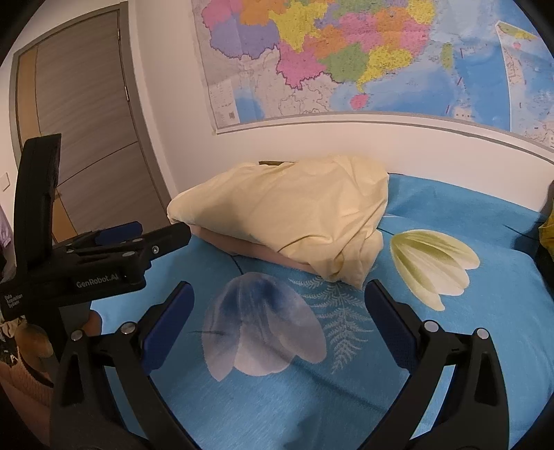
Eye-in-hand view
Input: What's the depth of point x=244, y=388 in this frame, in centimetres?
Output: 15.3 centimetres
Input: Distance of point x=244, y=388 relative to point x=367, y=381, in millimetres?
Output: 109 millimetres
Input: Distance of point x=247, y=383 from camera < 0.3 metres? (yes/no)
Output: Yes
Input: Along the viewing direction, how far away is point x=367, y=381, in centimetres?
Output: 13.2 centimetres
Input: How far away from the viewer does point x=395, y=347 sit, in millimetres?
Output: 70 millimetres
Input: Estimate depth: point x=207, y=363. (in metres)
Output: 0.180 metres
